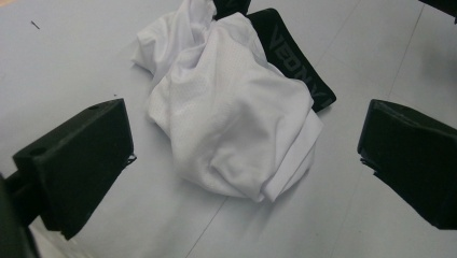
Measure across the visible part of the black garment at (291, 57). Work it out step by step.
Physical span ≈ 3.1 cm
Endpoints: (277, 67), (301, 51)
Apparent span = √((301 − 277)² + (67 − 51)²) = 29 px
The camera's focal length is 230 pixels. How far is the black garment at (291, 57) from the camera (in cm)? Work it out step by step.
Depth = focal length × physical span / apparent span = 230 × 3.1 / 29 = 24.6 cm
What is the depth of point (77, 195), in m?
0.06
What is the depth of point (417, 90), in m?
0.29
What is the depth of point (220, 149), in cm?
17.0
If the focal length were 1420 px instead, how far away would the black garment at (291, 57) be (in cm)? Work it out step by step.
Depth = focal length × physical span / apparent span = 1420 × 3.1 / 29 = 151.8 cm
